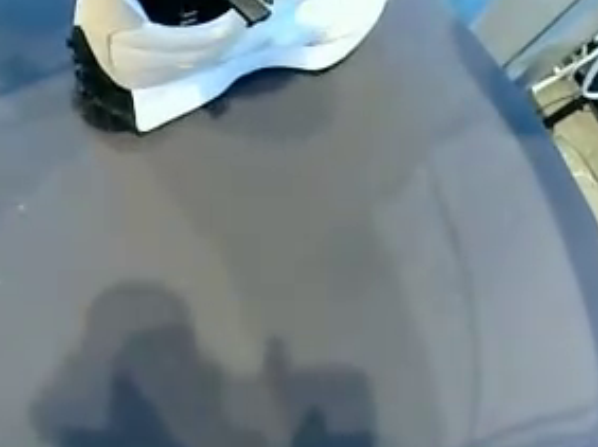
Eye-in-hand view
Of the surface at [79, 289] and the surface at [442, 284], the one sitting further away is the surface at [442, 284].
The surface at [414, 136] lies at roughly 38.0 cm from the camera.
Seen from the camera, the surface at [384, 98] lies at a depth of 38.4 cm.
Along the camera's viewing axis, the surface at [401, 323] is 32.2 cm out.
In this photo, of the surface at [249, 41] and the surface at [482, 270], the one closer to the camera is the surface at [249, 41].
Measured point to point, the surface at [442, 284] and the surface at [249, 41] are 22.4 cm apart.
